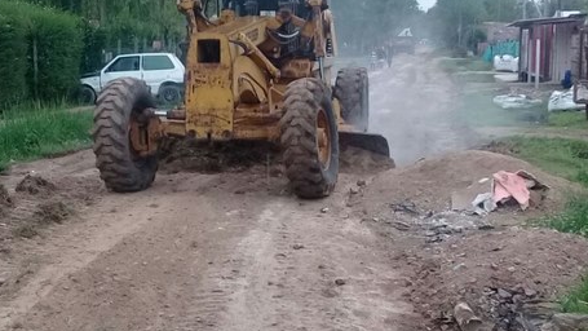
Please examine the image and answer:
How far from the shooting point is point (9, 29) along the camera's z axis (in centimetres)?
2588

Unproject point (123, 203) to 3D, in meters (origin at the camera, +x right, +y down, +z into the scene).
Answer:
(-1.97, 0.44, 11.83)

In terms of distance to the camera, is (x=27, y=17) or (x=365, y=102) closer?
(x=365, y=102)

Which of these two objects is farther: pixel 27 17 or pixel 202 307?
pixel 27 17

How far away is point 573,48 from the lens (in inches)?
1459

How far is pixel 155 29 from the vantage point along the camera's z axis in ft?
113

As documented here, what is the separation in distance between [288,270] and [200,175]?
5335 millimetres

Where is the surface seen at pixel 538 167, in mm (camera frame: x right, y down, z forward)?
(3305, 30, 14315)

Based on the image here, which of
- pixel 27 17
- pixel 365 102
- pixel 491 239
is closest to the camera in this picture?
pixel 491 239

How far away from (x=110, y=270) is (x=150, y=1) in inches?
981

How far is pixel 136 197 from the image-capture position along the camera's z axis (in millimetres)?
12257

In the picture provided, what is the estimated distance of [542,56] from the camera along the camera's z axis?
41.2 meters

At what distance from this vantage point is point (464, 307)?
7424 millimetres

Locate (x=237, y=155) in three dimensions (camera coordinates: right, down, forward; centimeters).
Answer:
(-78, -13, 1409)

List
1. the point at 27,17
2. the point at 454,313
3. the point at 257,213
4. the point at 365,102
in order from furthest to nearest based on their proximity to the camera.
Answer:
the point at 27,17
the point at 365,102
the point at 257,213
the point at 454,313

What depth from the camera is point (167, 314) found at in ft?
24.0

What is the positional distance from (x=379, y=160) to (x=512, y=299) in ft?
22.8

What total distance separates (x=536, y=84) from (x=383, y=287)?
1176 inches

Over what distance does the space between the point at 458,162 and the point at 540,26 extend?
30.7 m

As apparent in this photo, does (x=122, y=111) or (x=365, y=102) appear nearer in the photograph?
(x=122, y=111)

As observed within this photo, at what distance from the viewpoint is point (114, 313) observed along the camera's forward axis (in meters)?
7.29

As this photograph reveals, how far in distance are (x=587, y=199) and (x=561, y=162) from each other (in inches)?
171

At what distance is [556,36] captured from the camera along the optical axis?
39456mm
